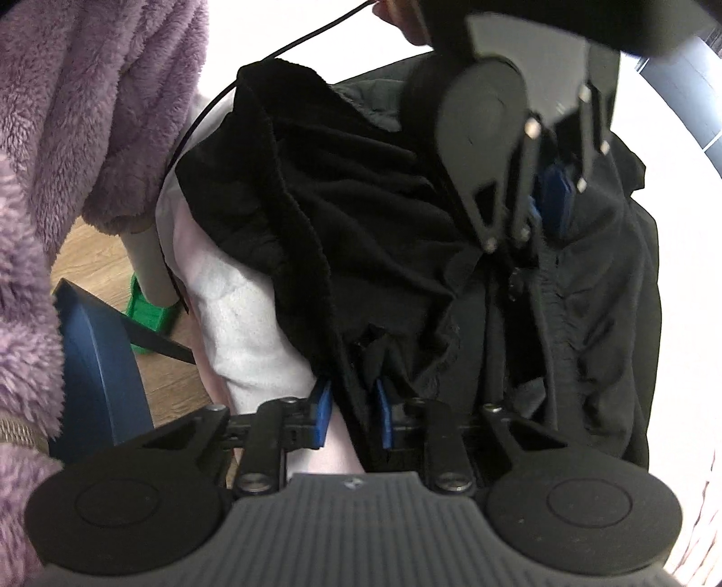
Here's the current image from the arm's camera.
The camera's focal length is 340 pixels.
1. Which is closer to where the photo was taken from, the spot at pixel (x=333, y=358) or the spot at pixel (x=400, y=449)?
Going with the spot at pixel (x=400, y=449).
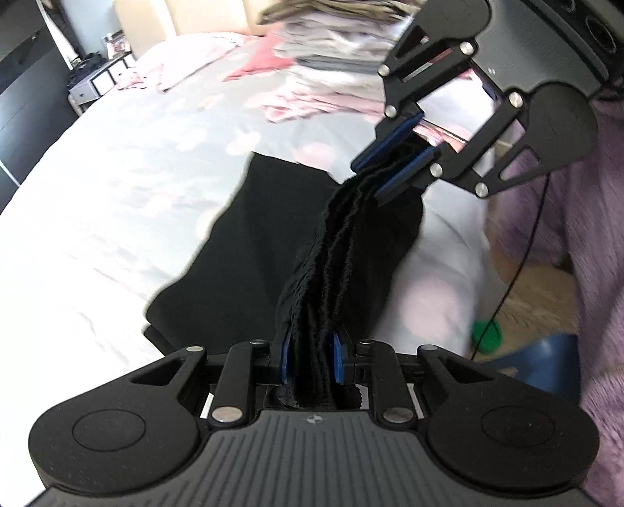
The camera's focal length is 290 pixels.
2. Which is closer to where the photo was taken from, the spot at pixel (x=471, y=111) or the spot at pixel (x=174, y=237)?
Going with the spot at pixel (x=174, y=237).
